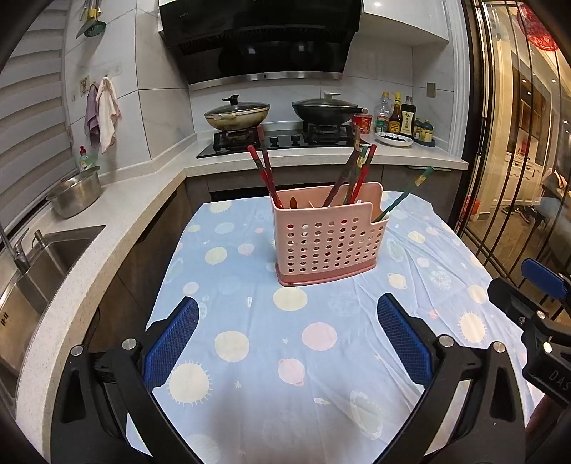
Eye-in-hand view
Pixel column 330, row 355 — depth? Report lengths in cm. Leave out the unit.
26
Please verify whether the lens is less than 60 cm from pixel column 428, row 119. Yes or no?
No
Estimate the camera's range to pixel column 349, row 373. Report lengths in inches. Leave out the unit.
9
